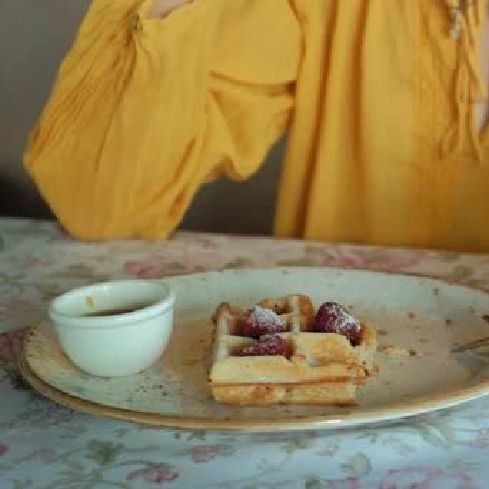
What depth would a depth sensor at the camera report for the waffle? Give it in cm. -> 71.6 cm
What depth would a depth sensor at the camera report for the white bowl? Give it in cm. -> 73.1 cm
Tell me if the white bowl would slide into a 2.7 cm opening without touching the sides. -> no
distance the waffle at pixel <292, 366> and the white bowl at pixel <115, 325>
Give it in cm. -> 9.5 cm
